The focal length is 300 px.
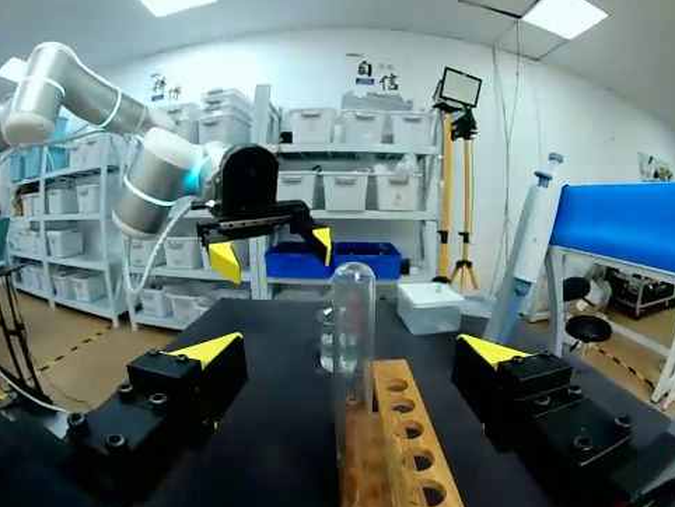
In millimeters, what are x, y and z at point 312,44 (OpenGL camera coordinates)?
(-241, 1833, -2126)

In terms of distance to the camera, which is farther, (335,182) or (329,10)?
(329,10)

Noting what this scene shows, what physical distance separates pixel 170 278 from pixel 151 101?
1.729m

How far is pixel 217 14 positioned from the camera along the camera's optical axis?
1.741m

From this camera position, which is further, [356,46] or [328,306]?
[356,46]

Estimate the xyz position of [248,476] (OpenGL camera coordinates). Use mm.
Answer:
(-84, -208, -207)

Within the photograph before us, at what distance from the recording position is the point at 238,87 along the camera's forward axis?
7.200ft

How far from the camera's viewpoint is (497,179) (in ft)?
7.460

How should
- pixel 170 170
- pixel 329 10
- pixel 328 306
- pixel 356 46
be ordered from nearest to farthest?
pixel 170 170, pixel 328 306, pixel 329 10, pixel 356 46

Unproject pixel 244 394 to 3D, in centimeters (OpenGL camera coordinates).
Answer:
(-12.3, -18.5, -34.2)

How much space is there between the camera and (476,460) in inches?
8.38

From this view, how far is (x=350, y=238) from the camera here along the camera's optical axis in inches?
94.12

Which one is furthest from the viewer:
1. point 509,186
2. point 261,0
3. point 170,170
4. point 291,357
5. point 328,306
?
point 509,186

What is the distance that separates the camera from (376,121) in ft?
5.745

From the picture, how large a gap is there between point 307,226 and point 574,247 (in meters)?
0.288

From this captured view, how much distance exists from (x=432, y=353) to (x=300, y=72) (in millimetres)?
2470

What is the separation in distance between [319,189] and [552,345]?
1.647 metres

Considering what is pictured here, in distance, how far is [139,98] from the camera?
7.219 ft

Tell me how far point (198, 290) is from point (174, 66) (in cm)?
217.9

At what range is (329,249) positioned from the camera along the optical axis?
29.1 cm

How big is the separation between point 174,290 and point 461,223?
2.385 metres

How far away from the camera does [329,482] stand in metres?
0.208
